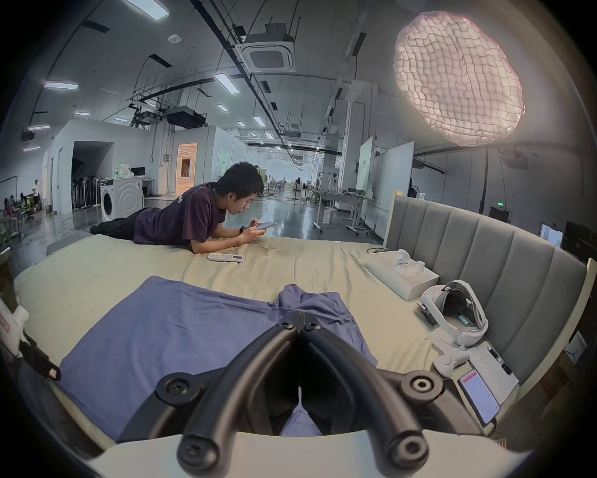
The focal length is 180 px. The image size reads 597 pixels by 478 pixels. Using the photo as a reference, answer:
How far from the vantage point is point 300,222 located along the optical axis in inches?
148.45

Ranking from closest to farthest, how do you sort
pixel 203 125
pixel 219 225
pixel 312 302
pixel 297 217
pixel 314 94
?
pixel 312 302 < pixel 219 225 < pixel 297 217 < pixel 314 94 < pixel 203 125

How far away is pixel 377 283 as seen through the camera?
626 mm

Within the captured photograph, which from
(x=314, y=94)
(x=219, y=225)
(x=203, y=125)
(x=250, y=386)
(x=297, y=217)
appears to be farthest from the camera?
(x=203, y=125)

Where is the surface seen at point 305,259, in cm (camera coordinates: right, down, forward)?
(3.2, 9.0, 78.2)

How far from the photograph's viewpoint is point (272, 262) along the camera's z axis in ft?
2.35

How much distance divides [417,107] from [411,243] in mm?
892

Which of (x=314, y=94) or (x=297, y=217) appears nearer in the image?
(x=297, y=217)

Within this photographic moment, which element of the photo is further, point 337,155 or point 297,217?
point 337,155

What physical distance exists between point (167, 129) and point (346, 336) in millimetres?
8544

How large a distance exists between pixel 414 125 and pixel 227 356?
25.693 feet

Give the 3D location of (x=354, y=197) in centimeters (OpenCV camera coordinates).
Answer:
(105.1, -79.0, 316.3)

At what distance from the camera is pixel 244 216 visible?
3847mm

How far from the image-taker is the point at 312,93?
5.09 metres

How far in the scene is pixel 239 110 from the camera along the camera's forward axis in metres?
5.74

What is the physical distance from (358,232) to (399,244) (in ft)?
8.90

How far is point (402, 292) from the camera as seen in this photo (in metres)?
0.54

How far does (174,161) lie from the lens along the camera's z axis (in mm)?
5807

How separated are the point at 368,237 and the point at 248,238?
2.87 m

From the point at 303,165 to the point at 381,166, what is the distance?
3.89 m

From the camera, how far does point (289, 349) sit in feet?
0.25

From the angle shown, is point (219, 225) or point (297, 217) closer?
point (219, 225)

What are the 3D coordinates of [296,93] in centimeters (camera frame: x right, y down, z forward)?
(-7.0, -548.8, 523.1)
